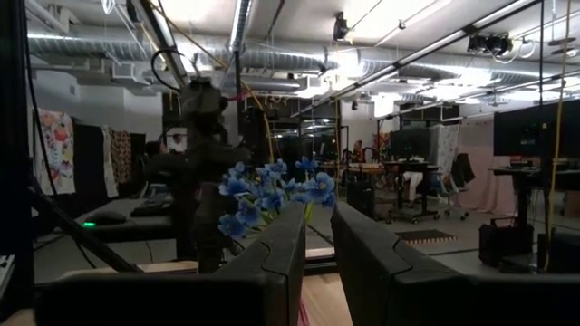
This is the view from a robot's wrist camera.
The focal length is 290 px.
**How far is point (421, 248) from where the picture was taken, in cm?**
319.5

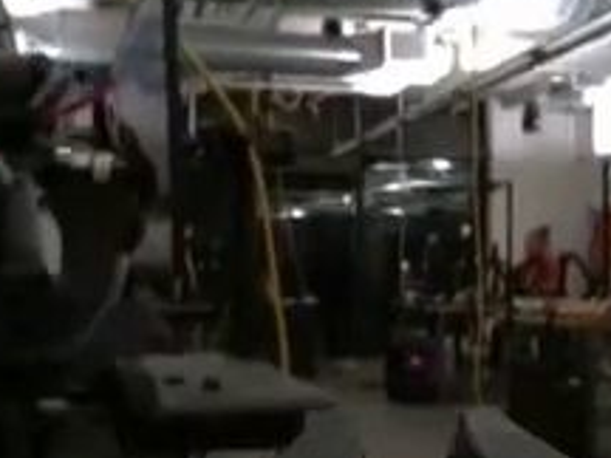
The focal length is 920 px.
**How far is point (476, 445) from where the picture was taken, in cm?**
9.2

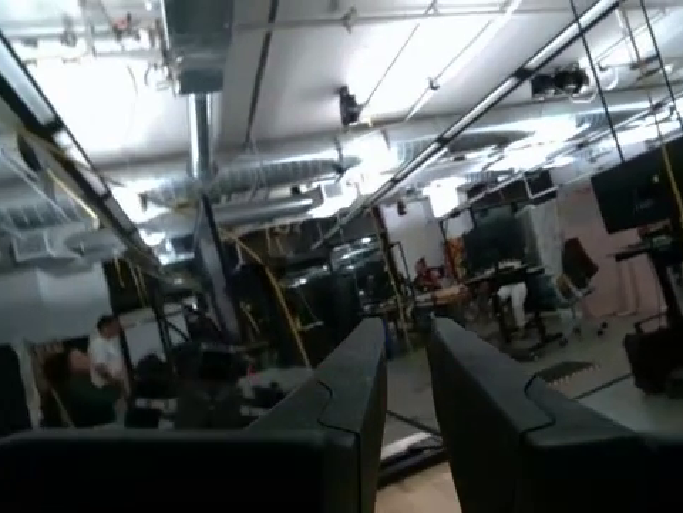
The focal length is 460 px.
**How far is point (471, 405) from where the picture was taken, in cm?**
7.3

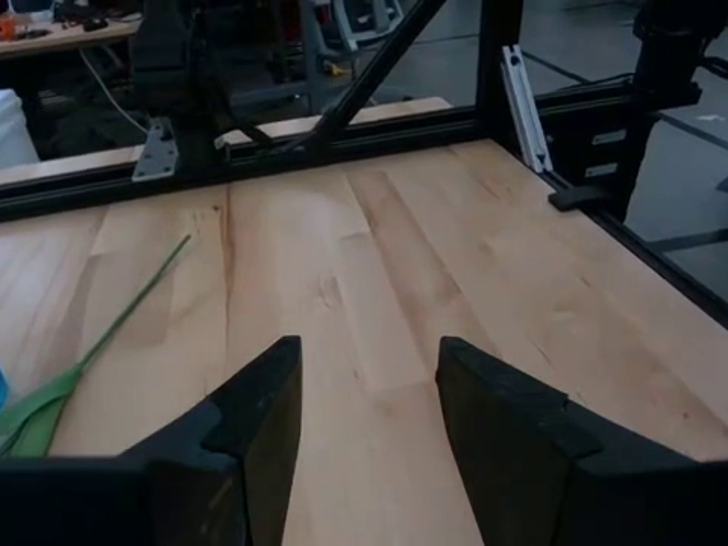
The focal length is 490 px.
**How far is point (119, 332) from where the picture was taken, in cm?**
37.8

